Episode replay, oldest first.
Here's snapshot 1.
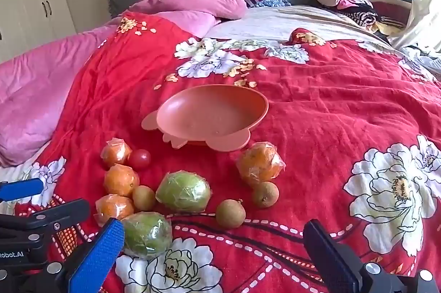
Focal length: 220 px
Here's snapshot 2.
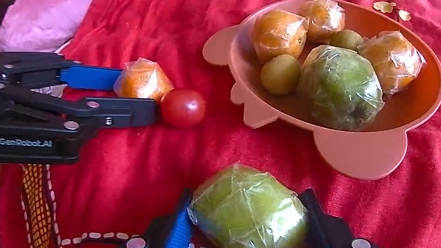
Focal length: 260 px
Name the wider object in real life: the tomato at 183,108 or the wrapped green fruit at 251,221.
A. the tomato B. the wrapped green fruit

B.

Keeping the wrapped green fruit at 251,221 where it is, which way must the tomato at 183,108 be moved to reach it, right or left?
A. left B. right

B.

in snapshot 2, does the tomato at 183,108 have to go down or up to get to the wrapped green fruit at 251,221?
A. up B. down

B.

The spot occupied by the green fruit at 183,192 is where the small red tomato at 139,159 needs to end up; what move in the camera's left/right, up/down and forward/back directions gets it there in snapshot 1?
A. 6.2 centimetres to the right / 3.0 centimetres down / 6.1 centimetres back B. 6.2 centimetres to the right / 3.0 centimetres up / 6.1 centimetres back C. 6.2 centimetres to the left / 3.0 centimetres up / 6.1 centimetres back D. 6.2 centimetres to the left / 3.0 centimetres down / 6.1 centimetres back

A.

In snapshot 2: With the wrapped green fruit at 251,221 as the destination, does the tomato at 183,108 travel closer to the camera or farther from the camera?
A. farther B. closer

B.

